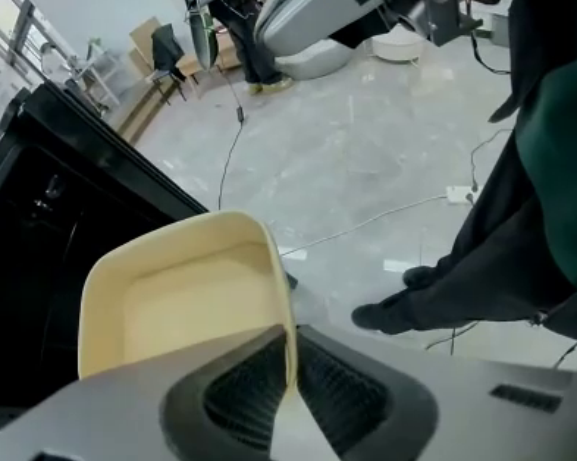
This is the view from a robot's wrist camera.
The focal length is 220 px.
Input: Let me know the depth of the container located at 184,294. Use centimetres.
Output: 15.1 centimetres
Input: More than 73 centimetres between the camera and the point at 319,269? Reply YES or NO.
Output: YES
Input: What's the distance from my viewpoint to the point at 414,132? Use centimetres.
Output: 120.4 centimetres
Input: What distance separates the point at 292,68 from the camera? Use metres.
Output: 1.682 metres
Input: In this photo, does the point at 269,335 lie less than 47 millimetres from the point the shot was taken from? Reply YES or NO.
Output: NO
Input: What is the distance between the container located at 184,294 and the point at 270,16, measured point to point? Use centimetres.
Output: 20.4 centimetres
